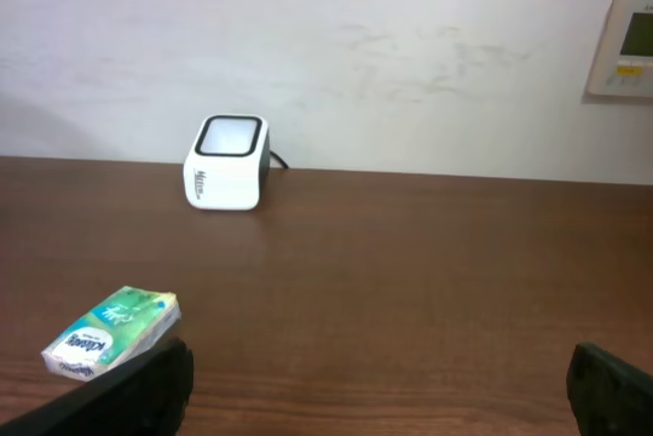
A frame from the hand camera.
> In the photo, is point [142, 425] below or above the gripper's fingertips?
Below
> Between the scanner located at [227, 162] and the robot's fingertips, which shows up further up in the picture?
The scanner located at [227, 162]
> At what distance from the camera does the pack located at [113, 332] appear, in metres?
Roughly 0.276 m
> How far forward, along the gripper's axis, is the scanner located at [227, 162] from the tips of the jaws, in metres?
Roughly 0.386 m
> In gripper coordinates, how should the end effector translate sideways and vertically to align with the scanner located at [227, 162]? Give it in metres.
0.185 m left, 0.067 m down
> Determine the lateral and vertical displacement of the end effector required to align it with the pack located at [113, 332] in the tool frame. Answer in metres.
0.190 m left, 0.118 m down
